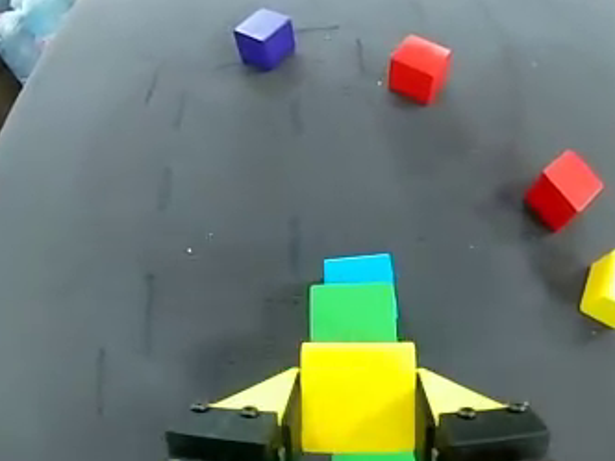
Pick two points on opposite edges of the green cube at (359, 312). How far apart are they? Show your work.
Actual size ≈ 3.0 cm
Opposite edges: (310, 312), (395, 312)
Apparent size = 395 - 310 = 85 px
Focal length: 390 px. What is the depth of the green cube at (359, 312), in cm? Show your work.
Depth = focal length · actual size / apparent size = 390 · 3.0 / 85 = 13.8 cm
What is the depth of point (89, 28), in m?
0.307
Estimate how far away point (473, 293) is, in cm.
20.1
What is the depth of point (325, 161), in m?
0.233
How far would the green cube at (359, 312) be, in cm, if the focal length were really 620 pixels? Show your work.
Depth = focal length · actual size / apparent size = 620 · 3.0 / 85 = 21.9 cm
